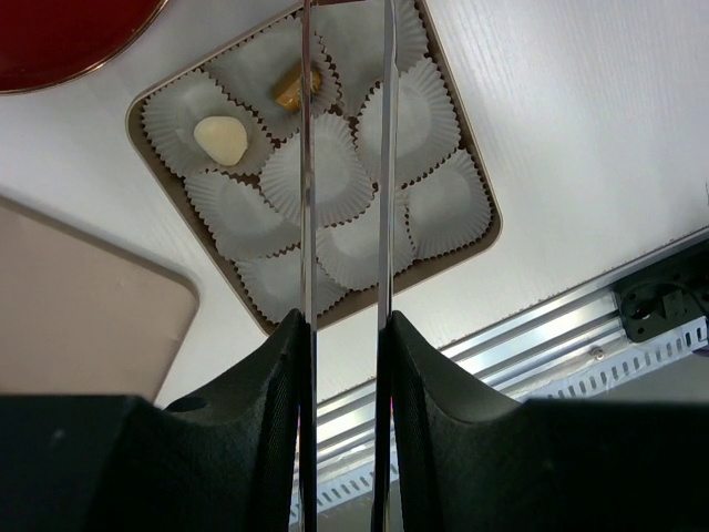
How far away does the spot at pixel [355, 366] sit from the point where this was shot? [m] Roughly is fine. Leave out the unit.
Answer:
0.39
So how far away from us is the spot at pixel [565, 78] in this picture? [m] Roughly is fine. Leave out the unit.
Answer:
0.31
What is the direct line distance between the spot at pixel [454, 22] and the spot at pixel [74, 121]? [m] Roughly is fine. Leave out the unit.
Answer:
0.26
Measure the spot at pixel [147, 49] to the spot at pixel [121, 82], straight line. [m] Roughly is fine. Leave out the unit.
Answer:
0.03
